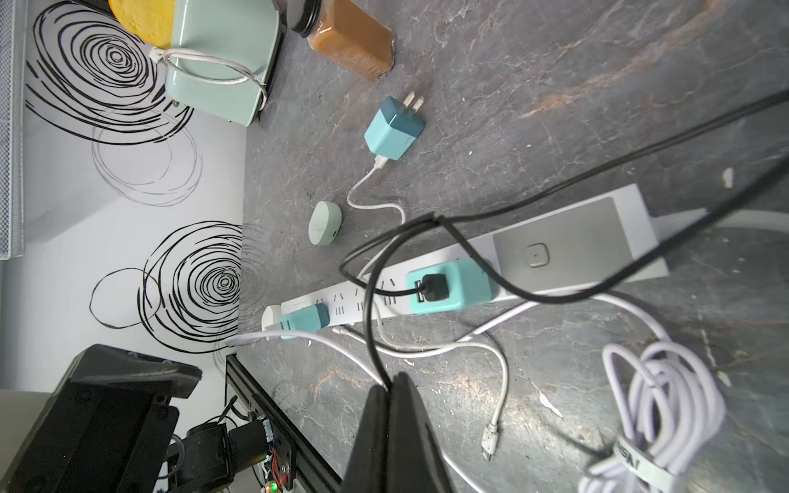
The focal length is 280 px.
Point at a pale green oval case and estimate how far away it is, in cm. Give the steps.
Pixel: (324, 222)
Edge pixels: (317, 245), (333, 202)
Apparent size = √((333 - 317)² + (245 - 202)²) = 46 px
True size ≈ 5.8 cm
Distance from the camera = focal length · true size / apparent size = 280 · 5.8 / 46 = 35.3 cm
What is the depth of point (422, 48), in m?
0.282
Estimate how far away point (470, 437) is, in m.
0.202
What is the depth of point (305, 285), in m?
0.401
